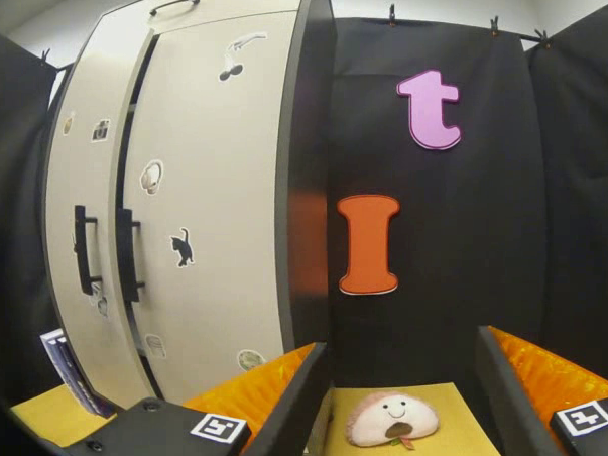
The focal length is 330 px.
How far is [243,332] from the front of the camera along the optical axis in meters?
0.431

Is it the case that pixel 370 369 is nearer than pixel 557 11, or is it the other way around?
pixel 370 369

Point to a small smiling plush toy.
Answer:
(392, 420)

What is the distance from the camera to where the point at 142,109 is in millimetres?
433

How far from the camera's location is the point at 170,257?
1.427 feet

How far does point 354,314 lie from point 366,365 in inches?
8.15

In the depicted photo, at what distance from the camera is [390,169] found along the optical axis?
0.852 meters

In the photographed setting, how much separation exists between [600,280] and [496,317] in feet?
1.161

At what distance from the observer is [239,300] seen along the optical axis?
42.9 centimetres

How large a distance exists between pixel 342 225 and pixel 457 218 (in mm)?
335

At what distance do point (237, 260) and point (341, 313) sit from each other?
0.537m

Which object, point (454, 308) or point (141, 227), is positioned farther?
point (454, 308)

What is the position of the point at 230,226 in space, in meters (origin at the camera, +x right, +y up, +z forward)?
(-0.100, 0.001, 0.424)

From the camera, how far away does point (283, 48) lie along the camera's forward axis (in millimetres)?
404

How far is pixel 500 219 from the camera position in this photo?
825mm

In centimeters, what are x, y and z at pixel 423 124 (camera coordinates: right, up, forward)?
(34.3, 34.8, 84.9)

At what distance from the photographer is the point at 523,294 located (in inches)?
32.10
